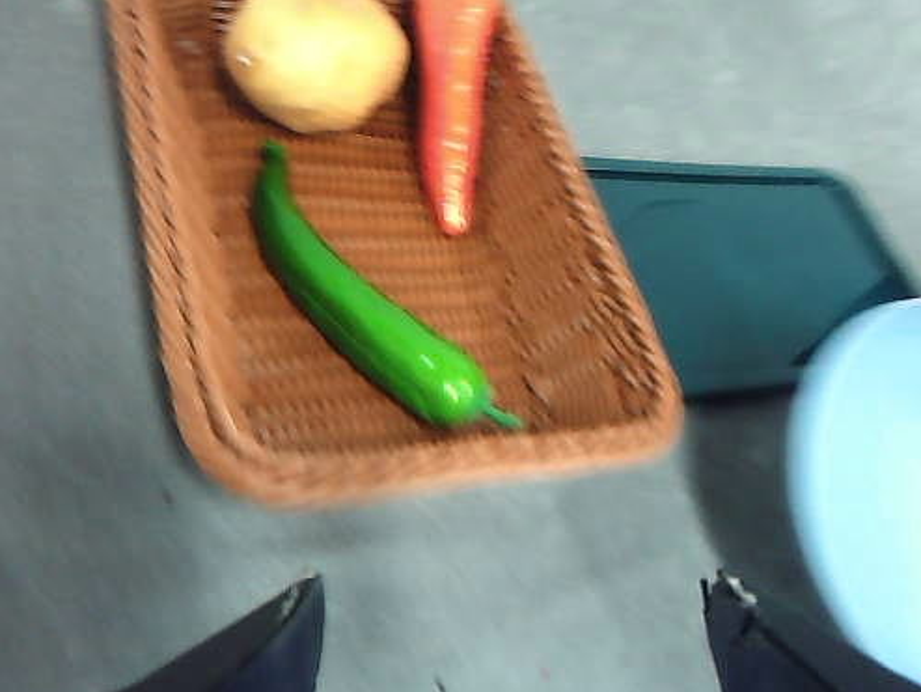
To center the carrot at (452, 94) on the tool axis, the gripper moves 3.2 cm left and 8.0 cm up.
In this camera frame, the fingers aim at the potato at (316, 51) once they move up.
To line the gripper up with the potato at (316, 51), it needs to move 8.8 cm left.
To center on the dark green board at (739, 260), the arm must translate right.
The approach-axis offset between the TCP and the potato at (316, 51) is 28.9 cm.
